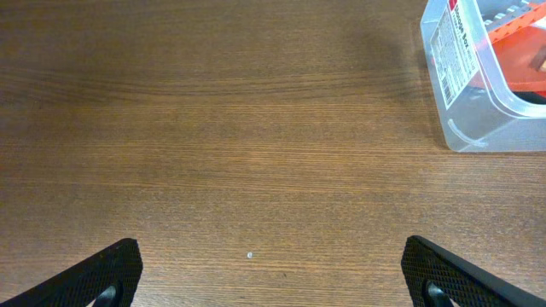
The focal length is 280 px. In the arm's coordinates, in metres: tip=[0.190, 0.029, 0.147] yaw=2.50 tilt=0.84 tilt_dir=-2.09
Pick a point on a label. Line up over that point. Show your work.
Label: at (455, 60)
Going straight down, the gripper lands at: (295, 259)
Gap right in the image ≈ 0.135 m
Gap up in the image ≈ 0.151 m
Image right, in the arm's axes = (cos(yaw), sin(yaw)) = (cos(2.50), sin(2.50)) = (-0.801, 0.598)
Image up, in the arm's axes = (-sin(yaw), cos(yaw)) = (-0.598, -0.801)
Move = gap right × image right + gap up × image up = 0.135 × (-0.801, 0.598) + 0.151 × (-0.598, -0.801) = (-0.198, -0.040) m
Goal = tip + move = (0.190, 0.029) + (-0.198, -0.040) = (-0.008, -0.011) m
Length of the move = √((-0.198)² + (-0.040)²) = 0.202 m
Lined up to begin with (within 0.02 m)? 0.202 ≥ 0.02, so no
